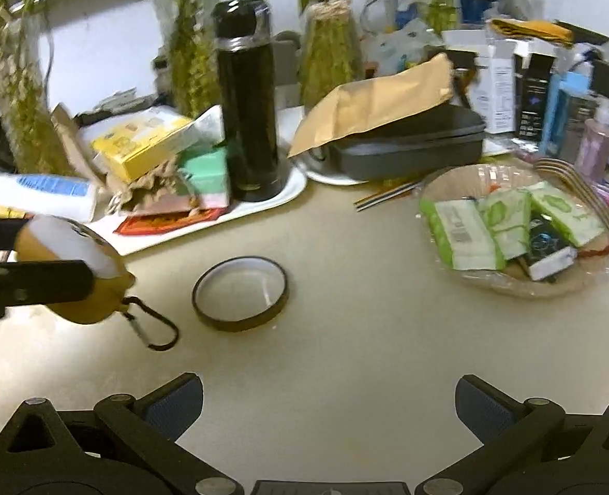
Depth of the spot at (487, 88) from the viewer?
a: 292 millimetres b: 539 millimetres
b: 539 millimetres
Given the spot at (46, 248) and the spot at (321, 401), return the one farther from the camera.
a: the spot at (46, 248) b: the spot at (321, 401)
b: the spot at (321, 401)
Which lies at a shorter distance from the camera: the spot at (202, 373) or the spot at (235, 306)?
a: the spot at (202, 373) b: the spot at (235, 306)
a: the spot at (202, 373)
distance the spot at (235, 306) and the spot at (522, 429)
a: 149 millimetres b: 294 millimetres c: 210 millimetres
b: 294 millimetres
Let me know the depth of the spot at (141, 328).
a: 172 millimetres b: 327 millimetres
b: 327 millimetres
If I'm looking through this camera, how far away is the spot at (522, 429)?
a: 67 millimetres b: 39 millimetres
a: 67 millimetres
